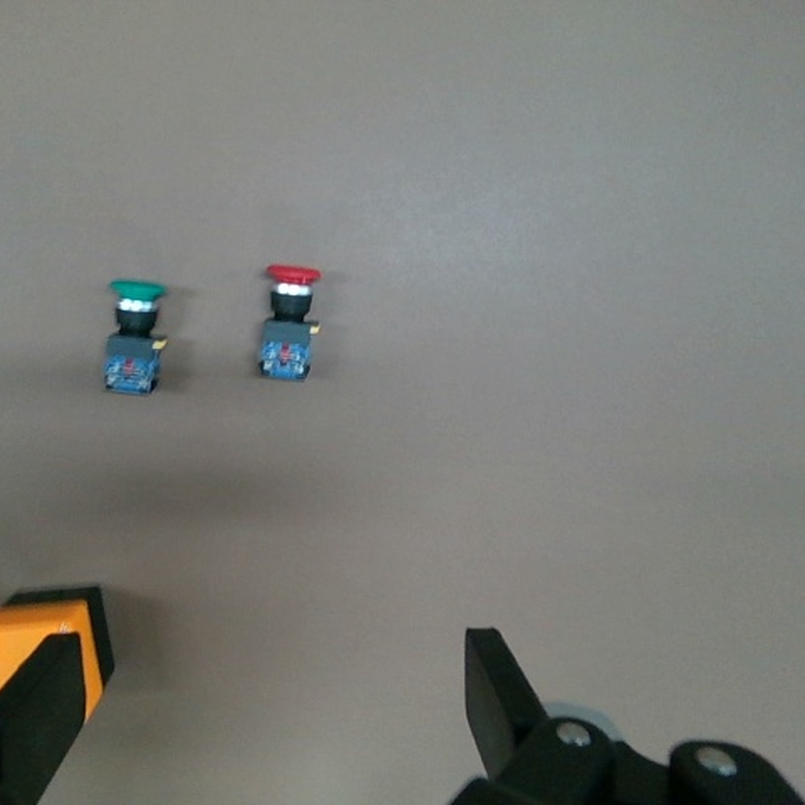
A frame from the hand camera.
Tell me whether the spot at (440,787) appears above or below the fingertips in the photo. below
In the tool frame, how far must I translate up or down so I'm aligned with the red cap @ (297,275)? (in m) up: 0.115
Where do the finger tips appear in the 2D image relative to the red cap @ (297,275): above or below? below
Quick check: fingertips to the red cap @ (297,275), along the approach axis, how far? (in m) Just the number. 0.297
